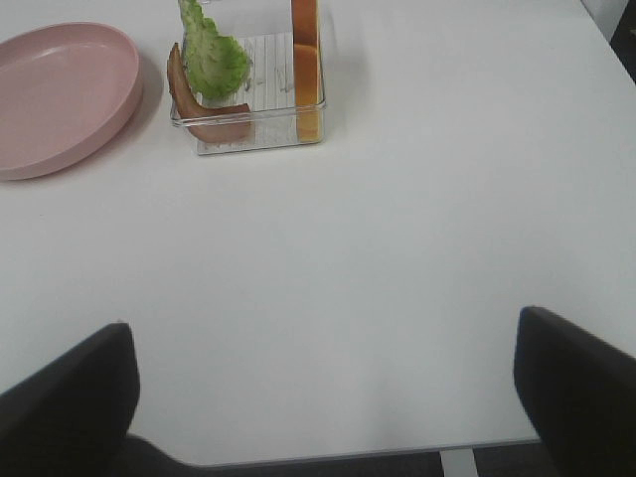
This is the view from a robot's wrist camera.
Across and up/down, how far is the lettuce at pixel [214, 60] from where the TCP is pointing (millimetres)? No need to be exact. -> left 92, up 45
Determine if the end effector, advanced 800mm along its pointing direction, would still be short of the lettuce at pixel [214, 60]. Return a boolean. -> false
